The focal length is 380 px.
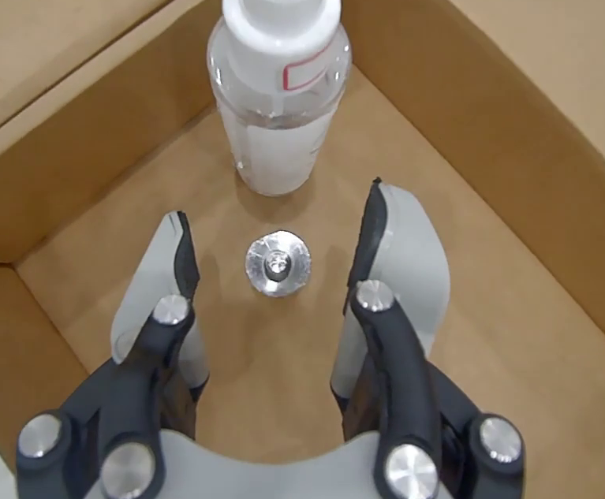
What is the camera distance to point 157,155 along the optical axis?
0.612 ft

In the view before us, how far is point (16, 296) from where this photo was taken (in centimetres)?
16.6

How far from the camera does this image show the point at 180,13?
12.6cm

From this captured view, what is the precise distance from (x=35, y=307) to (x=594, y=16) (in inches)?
11.83

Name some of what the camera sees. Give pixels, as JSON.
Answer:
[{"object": "clear spray bottle", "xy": [279, 113]}]

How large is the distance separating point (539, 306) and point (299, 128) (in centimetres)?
16.2

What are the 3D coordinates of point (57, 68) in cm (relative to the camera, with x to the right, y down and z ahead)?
(-8.9, -6.4, 12.4)

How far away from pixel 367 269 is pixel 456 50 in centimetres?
10.6

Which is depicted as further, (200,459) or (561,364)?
(561,364)

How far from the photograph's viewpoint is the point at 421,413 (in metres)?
0.070

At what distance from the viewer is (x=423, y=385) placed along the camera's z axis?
75 mm

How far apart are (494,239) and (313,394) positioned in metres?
0.118

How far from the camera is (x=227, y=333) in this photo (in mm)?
183

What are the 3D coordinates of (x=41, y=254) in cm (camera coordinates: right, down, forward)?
(-13.0, 0.3, 17.9)

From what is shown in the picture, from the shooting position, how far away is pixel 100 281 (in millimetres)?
181

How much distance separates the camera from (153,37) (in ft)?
0.412

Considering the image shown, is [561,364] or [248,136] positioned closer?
[248,136]
